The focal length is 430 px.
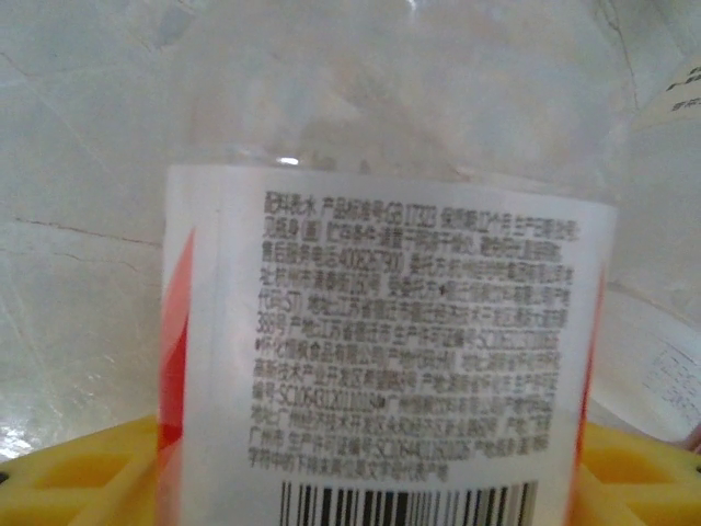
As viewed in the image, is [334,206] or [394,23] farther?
[394,23]

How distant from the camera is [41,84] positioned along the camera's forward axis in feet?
0.283

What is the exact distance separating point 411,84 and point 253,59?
0.037 meters

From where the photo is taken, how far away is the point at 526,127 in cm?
10.9

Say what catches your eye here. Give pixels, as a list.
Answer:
- white-labelled clear bottle (383, 362)

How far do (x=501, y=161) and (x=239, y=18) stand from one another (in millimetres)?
70

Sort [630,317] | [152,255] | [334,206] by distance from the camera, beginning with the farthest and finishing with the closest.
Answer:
[630,317]
[152,255]
[334,206]

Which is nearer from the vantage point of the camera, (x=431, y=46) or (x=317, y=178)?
(x=317, y=178)

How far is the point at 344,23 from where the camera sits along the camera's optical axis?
0.098 metres

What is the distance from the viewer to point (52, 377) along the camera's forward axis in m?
0.093

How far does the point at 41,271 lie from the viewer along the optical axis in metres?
0.090

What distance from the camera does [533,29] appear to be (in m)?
0.108

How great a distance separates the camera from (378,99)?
100mm

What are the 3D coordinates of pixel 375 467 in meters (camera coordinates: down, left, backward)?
(0.023, -0.004, -0.049)

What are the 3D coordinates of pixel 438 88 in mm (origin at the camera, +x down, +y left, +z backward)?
(-42, -23, -103)

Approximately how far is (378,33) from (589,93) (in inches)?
2.36

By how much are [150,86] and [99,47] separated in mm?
12

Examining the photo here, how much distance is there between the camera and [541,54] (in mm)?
110
